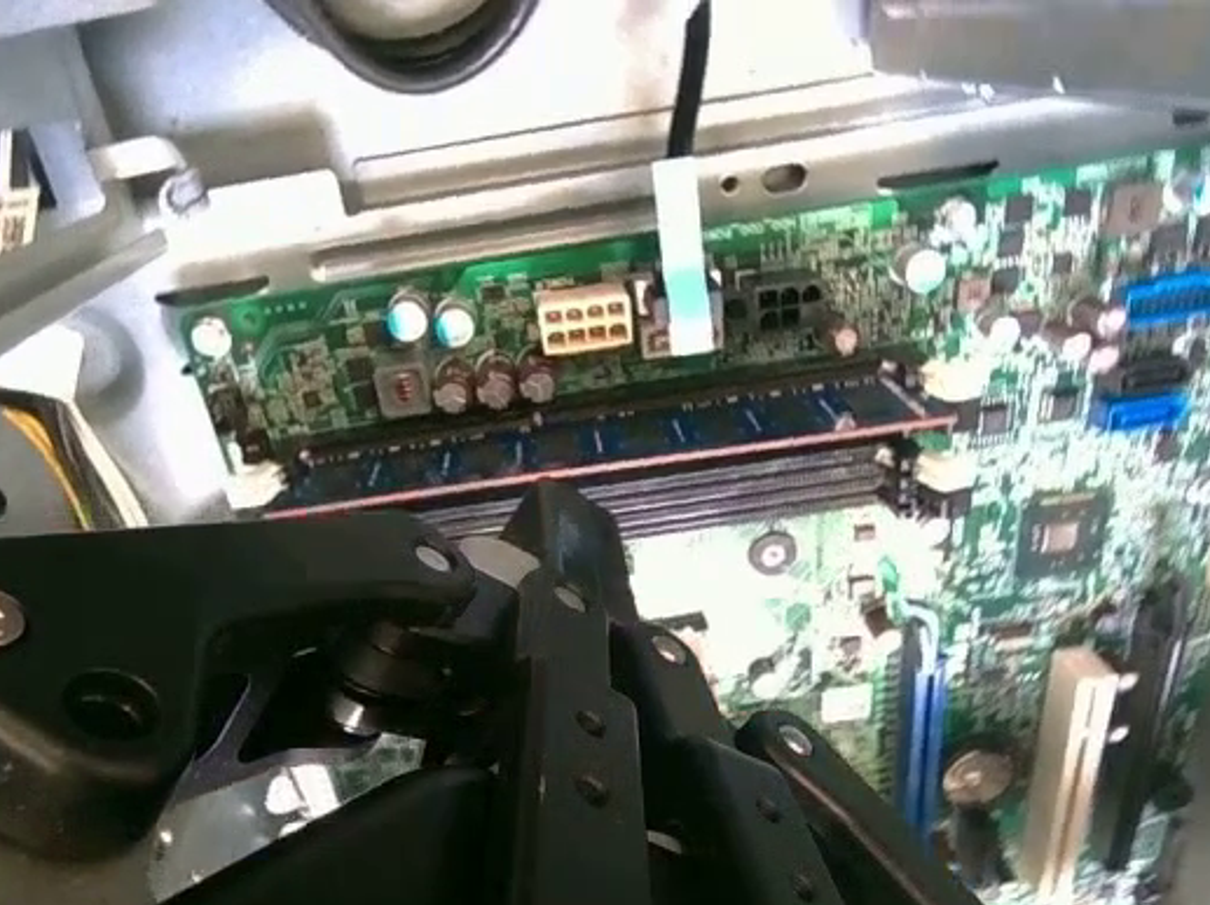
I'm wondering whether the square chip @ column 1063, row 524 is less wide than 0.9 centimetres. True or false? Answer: false
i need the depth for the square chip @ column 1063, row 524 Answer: 22.7 centimetres
